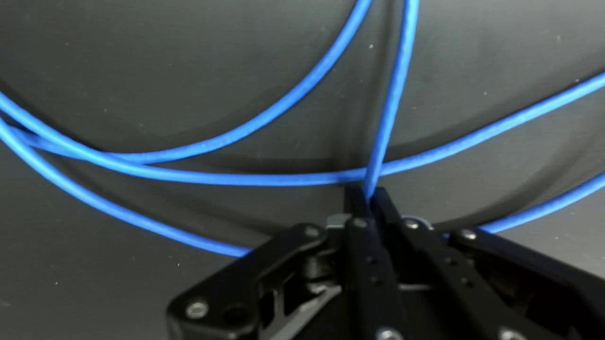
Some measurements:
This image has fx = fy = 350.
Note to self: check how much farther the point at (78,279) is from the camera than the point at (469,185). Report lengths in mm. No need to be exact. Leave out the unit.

32

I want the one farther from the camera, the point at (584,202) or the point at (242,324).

point at (584,202)

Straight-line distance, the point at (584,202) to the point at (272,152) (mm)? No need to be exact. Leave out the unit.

162

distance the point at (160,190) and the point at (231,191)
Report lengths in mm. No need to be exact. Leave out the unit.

38

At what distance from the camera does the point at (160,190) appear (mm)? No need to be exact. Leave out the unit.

183

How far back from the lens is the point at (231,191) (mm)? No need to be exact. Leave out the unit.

181

